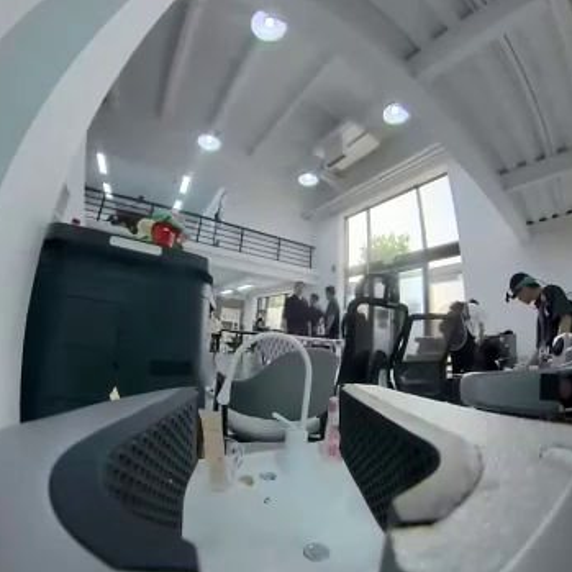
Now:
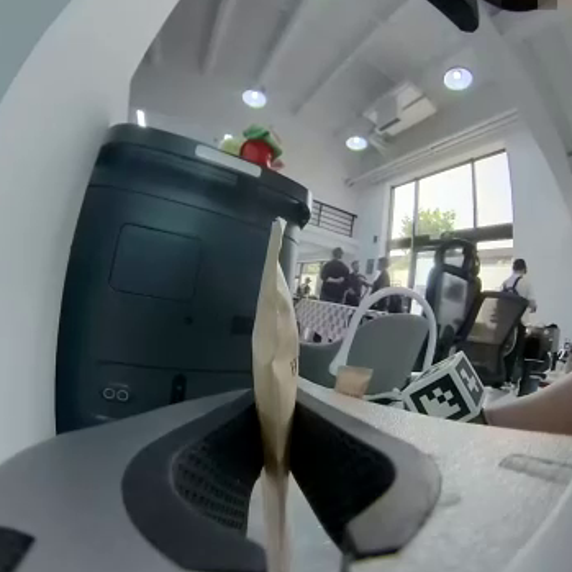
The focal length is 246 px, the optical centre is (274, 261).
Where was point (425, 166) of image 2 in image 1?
[374, 195]
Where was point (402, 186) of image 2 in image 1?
[355, 215]
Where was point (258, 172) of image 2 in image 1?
[159, 251]
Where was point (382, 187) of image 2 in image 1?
[337, 218]
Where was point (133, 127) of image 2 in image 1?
[64, 223]
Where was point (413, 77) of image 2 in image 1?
[356, 115]
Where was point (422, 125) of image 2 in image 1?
[368, 158]
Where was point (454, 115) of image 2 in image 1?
[399, 145]
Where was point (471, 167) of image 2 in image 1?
[416, 193]
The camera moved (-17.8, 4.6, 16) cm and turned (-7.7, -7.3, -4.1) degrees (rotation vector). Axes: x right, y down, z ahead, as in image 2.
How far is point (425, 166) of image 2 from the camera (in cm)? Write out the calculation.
Same point in image 1: (374, 195)
Lens distortion: too large to triangulate
Depth ≈ 524.1 cm
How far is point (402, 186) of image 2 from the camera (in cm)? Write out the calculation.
Same point in image 1: (355, 215)
Lens distortion: too large to triangulate
Depth ≈ 599.8 cm
